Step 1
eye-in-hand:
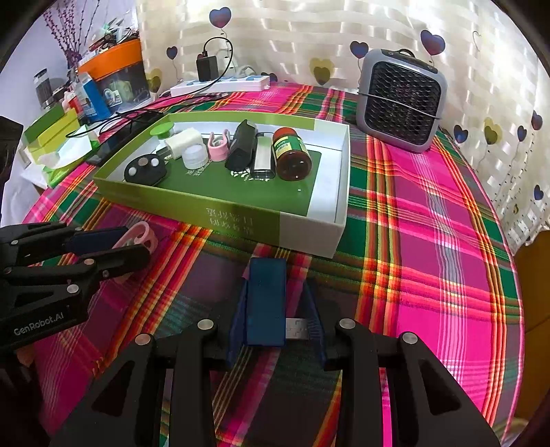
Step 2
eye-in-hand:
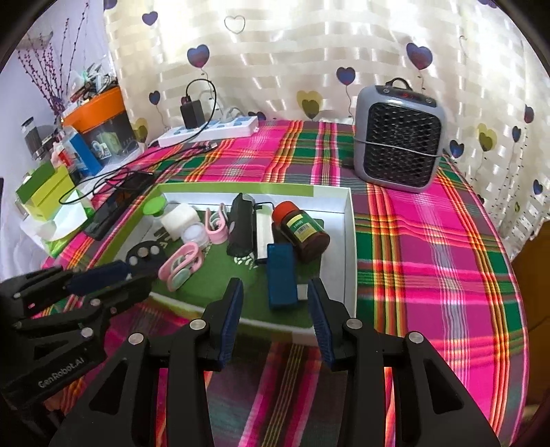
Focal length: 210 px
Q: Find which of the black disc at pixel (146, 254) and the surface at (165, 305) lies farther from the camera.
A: the black disc at pixel (146, 254)
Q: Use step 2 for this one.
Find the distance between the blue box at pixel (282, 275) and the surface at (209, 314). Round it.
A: 8cm
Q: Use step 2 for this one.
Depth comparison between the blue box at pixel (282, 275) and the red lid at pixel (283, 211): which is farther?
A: the red lid
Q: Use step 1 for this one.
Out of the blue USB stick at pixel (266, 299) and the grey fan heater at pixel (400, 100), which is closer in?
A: the blue USB stick
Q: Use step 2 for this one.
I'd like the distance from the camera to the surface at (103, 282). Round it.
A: 12cm
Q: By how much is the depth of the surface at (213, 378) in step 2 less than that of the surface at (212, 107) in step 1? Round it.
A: 20cm
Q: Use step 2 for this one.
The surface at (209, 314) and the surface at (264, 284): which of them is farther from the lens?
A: the surface at (264, 284)
